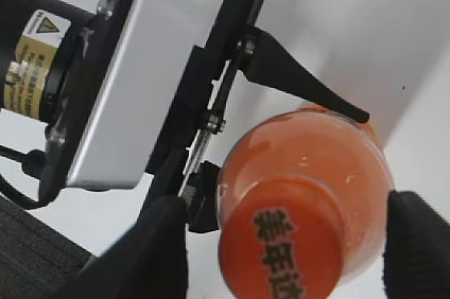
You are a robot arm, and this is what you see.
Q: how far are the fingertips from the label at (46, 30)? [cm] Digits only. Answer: 16.4
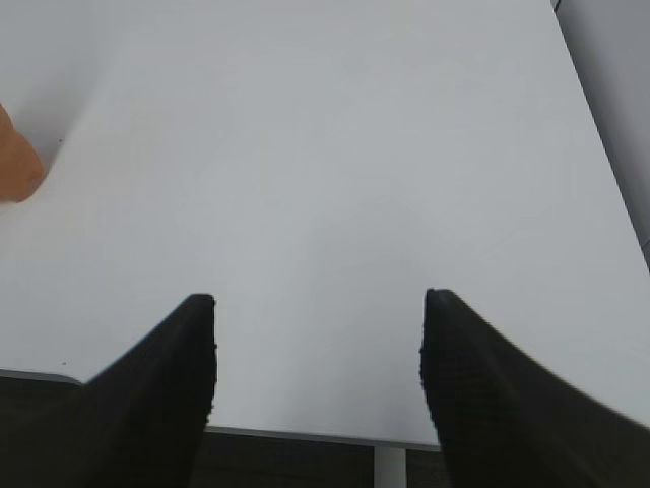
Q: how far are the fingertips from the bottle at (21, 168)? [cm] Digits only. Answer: 39.0
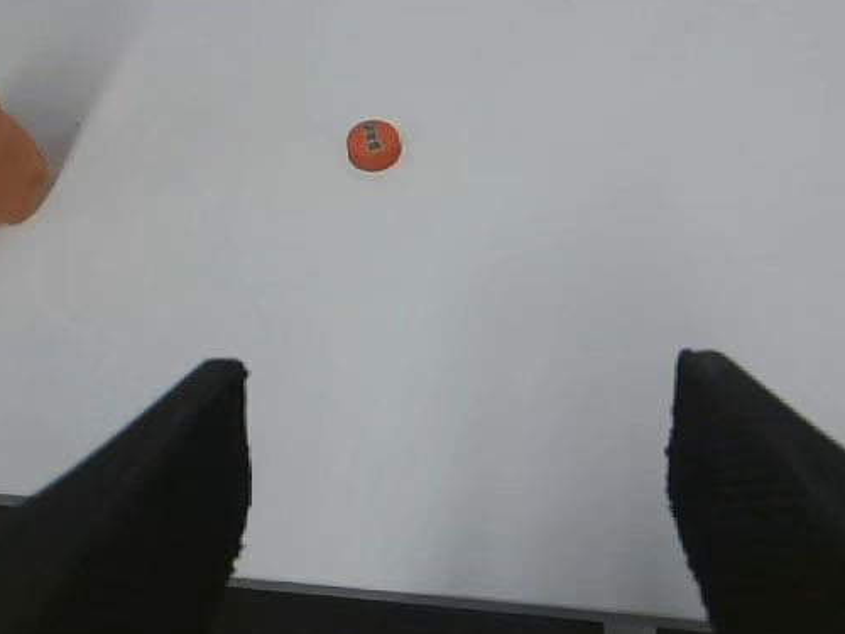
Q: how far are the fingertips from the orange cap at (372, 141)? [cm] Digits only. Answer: 35.1
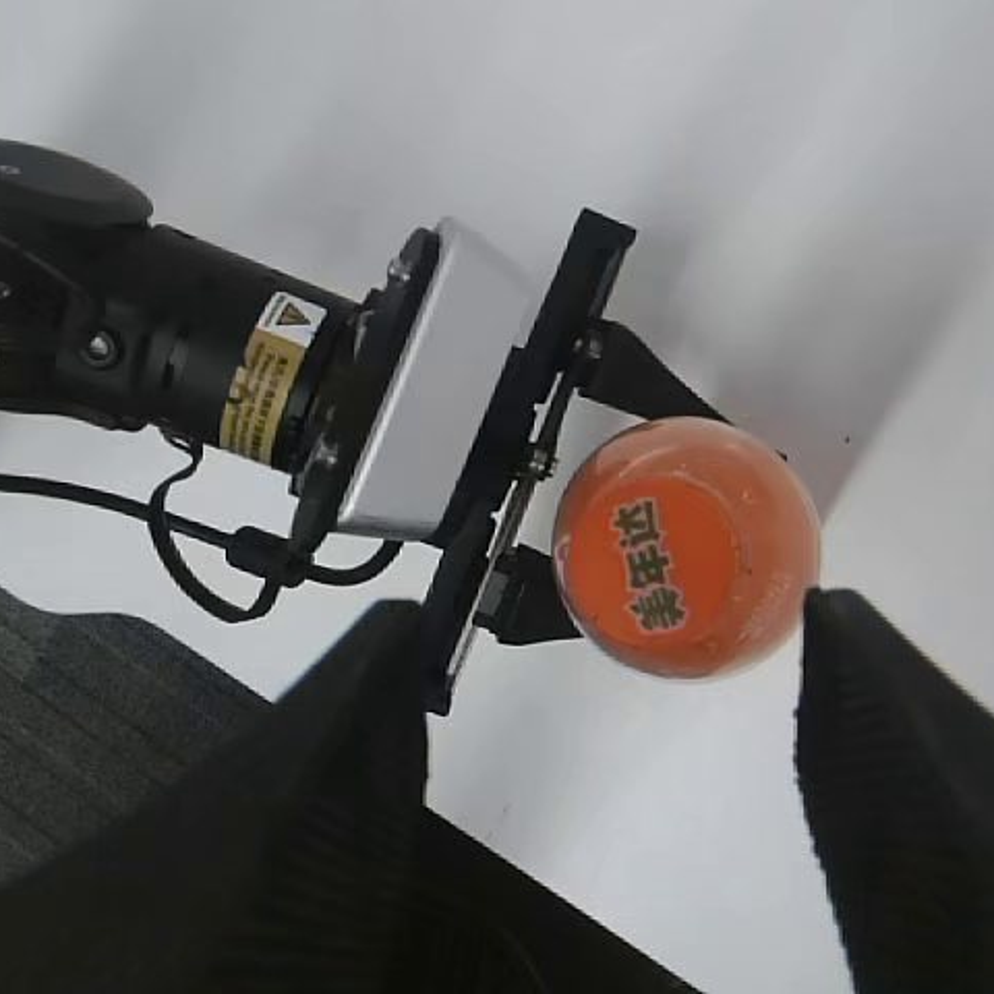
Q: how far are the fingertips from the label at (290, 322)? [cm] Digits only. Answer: 20.7
